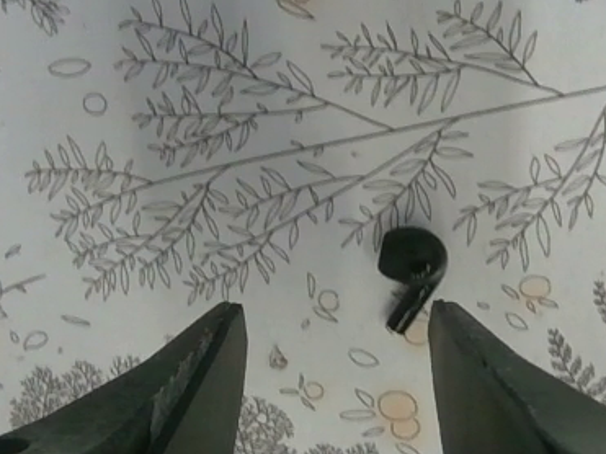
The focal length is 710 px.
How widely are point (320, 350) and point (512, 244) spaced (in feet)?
0.200

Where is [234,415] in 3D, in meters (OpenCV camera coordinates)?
(-0.013, 0.037, 0.138)

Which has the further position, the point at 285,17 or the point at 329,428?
the point at 329,428

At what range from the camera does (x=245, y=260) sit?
19.7 centimetres

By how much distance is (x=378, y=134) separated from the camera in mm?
183

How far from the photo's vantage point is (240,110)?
0.610 feet

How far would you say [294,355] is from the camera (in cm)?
20.3

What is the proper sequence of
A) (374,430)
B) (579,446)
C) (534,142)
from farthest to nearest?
(374,430) → (534,142) → (579,446)

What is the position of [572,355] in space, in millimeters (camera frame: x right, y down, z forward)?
(75, 36, 191)

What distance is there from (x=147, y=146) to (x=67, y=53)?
1.24 inches

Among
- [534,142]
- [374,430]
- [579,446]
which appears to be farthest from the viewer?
[374,430]

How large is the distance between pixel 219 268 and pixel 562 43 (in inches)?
4.24

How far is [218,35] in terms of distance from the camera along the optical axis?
182 millimetres

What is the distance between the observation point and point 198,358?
10.9cm

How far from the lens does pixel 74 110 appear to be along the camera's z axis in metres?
0.192

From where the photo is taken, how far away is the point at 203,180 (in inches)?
7.59

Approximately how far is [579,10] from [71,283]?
15.5 cm

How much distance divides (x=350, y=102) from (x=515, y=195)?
0.162ft

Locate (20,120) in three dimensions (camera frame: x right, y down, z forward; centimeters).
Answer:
(-7.6, -2.9, 19.5)

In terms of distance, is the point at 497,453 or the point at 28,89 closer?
the point at 497,453

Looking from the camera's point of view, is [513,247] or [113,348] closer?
[513,247]

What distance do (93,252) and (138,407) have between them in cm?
12.1

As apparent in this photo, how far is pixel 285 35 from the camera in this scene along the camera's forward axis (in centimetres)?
17.9
